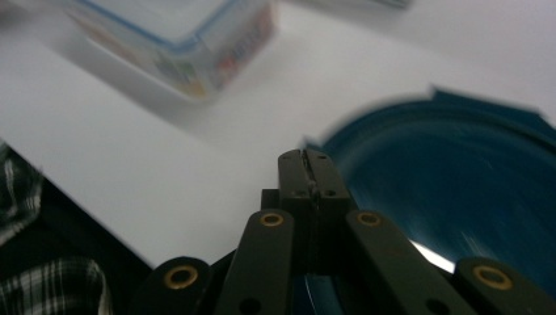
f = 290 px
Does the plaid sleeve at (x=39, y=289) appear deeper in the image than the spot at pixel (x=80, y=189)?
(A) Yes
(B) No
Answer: (B)
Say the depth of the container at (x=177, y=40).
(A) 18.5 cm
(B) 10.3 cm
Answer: (A)
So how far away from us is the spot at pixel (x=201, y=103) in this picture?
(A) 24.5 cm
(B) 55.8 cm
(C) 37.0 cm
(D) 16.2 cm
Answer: (A)
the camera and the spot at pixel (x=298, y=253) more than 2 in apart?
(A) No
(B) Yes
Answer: (B)
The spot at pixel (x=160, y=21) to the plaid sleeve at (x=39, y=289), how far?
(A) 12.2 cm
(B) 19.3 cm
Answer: (B)
